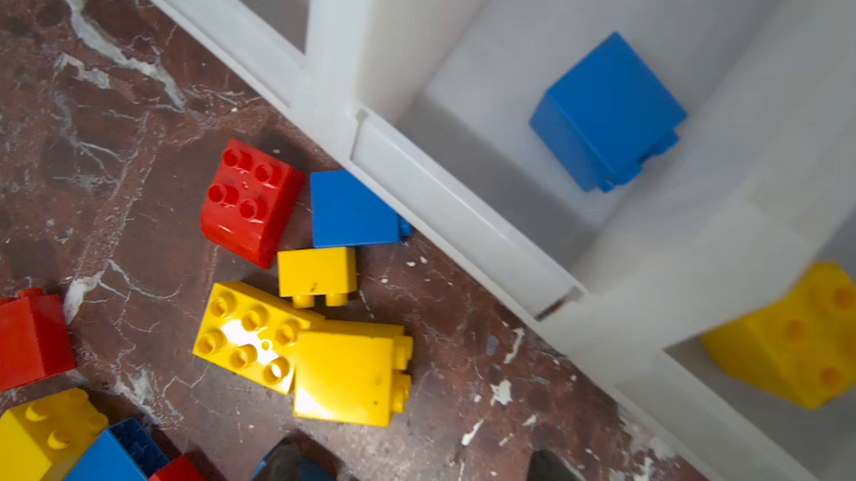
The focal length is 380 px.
**A point one quarter of the way from the studs-up yellow brick seen at x=17, y=467 toward the blue plastic brick seen at x=607, y=117 lies on which side of the studs-up yellow brick seen at x=17, y=467, right or left?**
right

**If motion from the red studded plastic brick seen at x=252, y=195's position to the studs-up yellow brick seen at x=17, y=467's position continued one more equal step, would it end up to the left or right of the studs-up yellow brick seen at x=17, y=467?**
left

**After a quarter turn clockwise, is the red studded plastic brick seen at x=252, y=195 below or above the blue plastic brick seen at x=607, y=117?**
above

**If y increases upward from the bottom of the image, is the y of the blue plastic brick seen at x=607, y=117 minus the y of the red studded plastic brick seen at x=252, y=195 negative or positive?**
positive

